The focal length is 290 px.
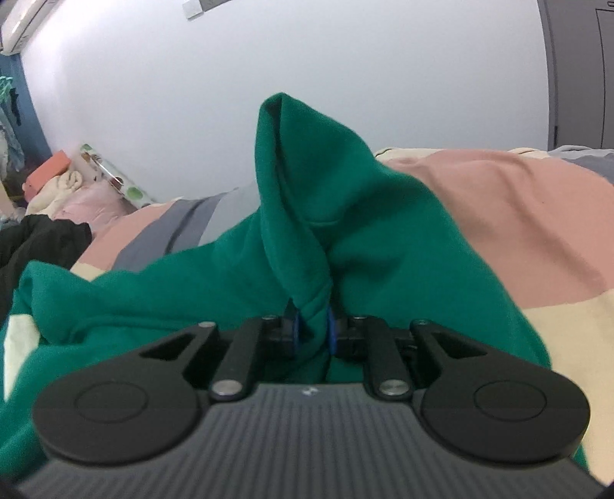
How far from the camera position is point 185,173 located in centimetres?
136.9

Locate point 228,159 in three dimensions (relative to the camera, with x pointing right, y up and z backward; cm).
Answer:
(-41.4, 41.7, -130.2)

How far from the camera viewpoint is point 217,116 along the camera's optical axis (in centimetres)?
116.7

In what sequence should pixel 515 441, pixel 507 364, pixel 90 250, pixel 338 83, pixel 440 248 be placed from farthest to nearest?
pixel 338 83, pixel 90 250, pixel 440 248, pixel 507 364, pixel 515 441

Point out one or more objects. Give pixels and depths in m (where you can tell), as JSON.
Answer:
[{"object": "green sweatshirt", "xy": [345, 230], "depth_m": 0.136}, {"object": "bed", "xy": [518, 215]}]

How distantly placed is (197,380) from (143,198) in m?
1.671

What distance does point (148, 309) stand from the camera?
0.148 m

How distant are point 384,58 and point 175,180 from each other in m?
1.218

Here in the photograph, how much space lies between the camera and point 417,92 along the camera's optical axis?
99.8cm

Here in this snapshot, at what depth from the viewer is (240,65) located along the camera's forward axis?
1.014m

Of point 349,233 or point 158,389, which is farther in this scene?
point 349,233

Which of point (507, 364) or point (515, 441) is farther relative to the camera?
point (507, 364)

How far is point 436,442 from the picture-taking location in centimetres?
4.1

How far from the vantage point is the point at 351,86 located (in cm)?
103.0

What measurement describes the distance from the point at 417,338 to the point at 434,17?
4.127ft

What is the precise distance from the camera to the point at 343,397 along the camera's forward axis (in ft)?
0.180

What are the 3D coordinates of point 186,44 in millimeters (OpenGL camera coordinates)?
(-572, 908, -947)

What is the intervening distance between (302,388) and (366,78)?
3.935 feet
